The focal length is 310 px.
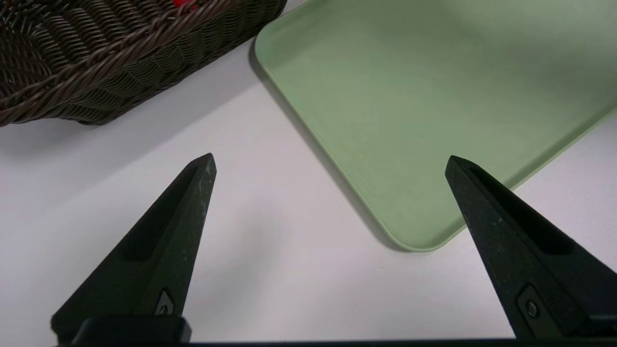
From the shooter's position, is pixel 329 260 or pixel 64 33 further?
pixel 64 33

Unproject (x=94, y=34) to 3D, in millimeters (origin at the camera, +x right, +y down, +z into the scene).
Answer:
(-213, -141, 306)

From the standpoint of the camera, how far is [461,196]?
11.3cm

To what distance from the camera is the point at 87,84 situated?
0.204 m

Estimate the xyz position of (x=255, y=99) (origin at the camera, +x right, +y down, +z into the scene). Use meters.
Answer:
(-0.052, -0.075, 0.307)

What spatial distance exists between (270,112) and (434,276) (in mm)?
210

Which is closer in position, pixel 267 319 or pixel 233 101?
pixel 267 319

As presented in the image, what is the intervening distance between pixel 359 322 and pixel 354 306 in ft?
0.041

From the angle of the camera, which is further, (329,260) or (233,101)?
(233,101)

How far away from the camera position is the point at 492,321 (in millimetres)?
254

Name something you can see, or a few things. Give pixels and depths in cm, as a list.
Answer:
- table [270, 269]: 26.5 cm

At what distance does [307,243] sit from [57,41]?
0.318 m

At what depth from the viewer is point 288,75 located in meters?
0.311

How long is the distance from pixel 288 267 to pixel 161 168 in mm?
148

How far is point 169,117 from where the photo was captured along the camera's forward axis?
0.303 meters

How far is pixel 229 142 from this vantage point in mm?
295

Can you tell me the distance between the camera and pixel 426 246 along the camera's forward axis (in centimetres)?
26.8

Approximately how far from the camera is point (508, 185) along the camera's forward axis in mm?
281
